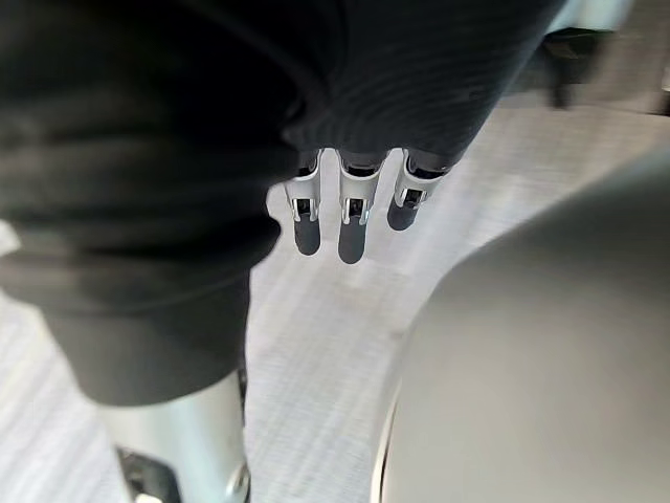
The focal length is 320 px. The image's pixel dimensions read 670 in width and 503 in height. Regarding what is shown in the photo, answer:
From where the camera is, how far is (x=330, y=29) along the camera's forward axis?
0.043 m

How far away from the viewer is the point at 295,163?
0.206 ft

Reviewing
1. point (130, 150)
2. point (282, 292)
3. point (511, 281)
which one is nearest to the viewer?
point (130, 150)

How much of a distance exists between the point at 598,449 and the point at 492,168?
1.962 ft

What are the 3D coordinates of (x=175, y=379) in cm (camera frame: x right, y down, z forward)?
(-2.5, 1.9, 5.3)

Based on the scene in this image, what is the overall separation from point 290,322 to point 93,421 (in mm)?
597

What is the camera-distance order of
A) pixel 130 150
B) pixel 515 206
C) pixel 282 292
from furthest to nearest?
1. pixel 282 292
2. pixel 515 206
3. pixel 130 150

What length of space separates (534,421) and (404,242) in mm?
501

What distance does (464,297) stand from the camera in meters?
0.222

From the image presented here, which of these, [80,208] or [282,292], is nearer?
[80,208]

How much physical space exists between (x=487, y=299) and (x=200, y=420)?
196 millimetres

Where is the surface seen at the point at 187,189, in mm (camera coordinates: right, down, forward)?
(-21, -11, 48)

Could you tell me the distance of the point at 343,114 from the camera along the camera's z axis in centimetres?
6.1

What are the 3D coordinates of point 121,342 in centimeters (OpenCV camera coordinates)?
(-3.2, 1.2, 4.9)

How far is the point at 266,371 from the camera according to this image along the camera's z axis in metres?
0.660

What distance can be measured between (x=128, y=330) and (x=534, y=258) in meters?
0.221

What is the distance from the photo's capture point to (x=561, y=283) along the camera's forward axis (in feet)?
0.586

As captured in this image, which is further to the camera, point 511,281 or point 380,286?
point 380,286

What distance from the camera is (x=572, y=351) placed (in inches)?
6.25

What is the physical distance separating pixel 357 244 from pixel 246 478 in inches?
4.98

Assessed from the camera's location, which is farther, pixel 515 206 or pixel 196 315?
pixel 515 206

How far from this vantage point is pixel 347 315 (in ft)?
2.086

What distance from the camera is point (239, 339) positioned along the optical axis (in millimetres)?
63
